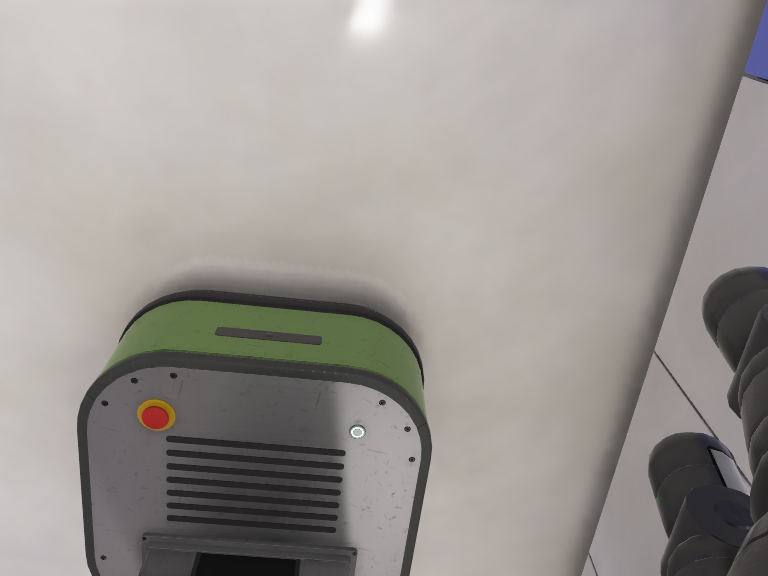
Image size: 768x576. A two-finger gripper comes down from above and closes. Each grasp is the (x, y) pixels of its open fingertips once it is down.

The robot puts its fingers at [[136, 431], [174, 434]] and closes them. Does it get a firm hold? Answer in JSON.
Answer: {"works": false, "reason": "misses"}

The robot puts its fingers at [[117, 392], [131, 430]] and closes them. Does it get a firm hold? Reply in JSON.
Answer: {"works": false, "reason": "misses"}

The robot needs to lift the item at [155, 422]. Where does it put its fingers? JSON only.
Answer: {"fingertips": [[136, 406], [177, 422]]}

